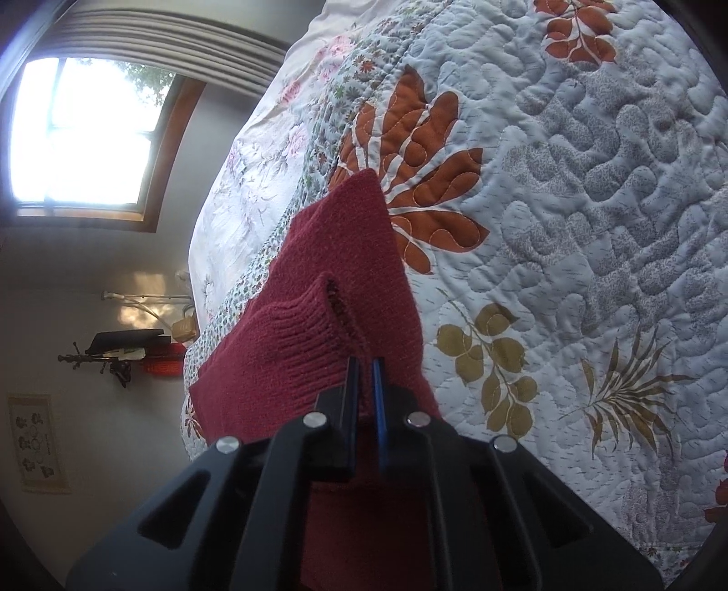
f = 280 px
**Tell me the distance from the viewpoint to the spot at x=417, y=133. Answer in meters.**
About 0.165 meters

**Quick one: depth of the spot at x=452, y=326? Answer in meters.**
About 0.169 meters

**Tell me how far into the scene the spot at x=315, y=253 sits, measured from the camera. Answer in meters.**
About 0.160 meters

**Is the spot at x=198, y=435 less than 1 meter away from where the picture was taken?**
Yes

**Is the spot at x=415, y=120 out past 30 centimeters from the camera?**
No

